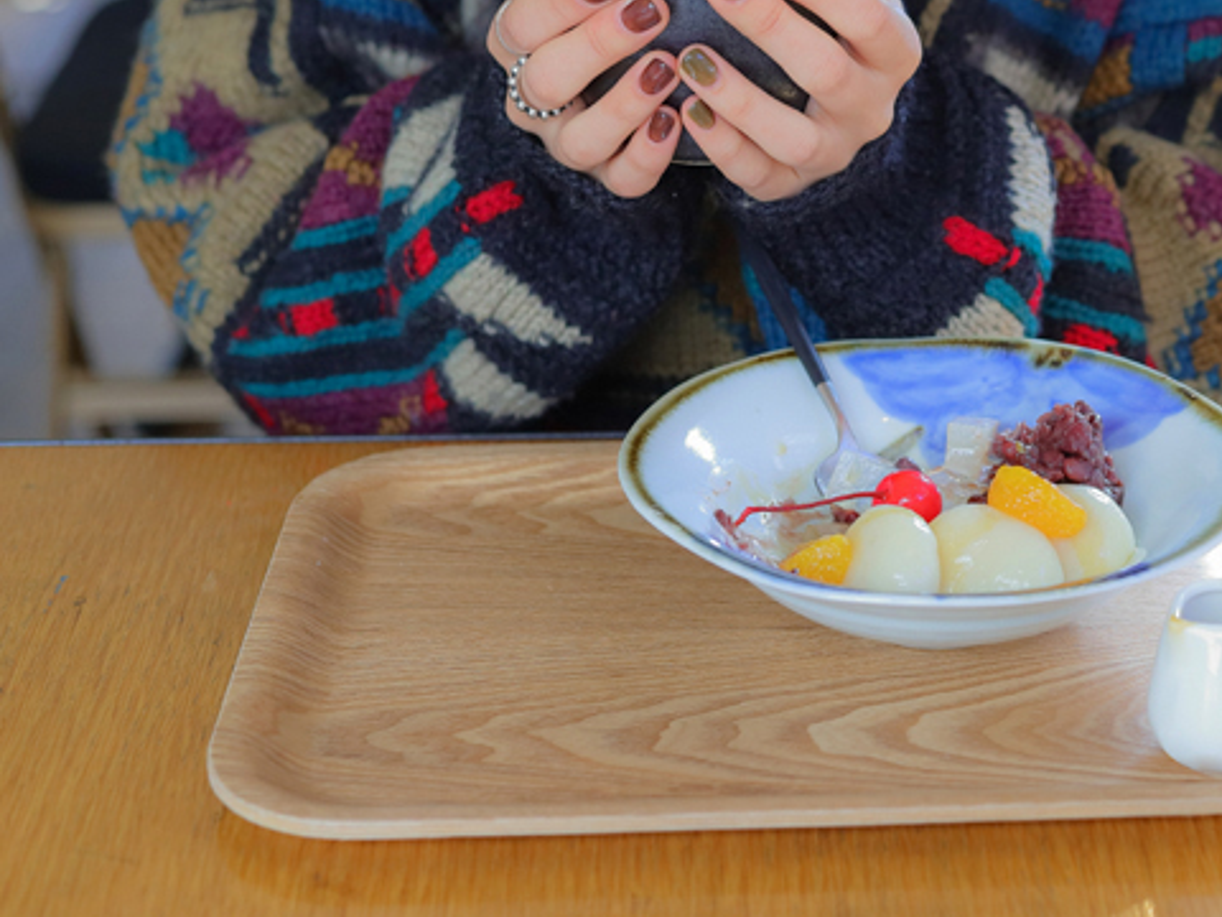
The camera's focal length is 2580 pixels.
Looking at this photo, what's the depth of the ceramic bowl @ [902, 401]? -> The range from the camera to the ceramic bowl @ [902, 401] is 0.874 m.
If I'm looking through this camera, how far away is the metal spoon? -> Measured from the camera, the metal spoon is 0.873 m away.
